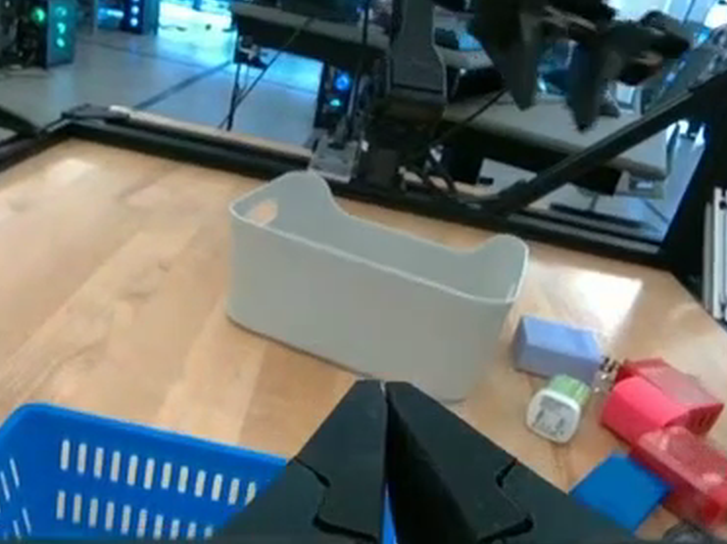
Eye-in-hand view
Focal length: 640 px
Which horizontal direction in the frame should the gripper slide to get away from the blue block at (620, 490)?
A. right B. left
B.
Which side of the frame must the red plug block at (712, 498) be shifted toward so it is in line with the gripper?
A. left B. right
A.
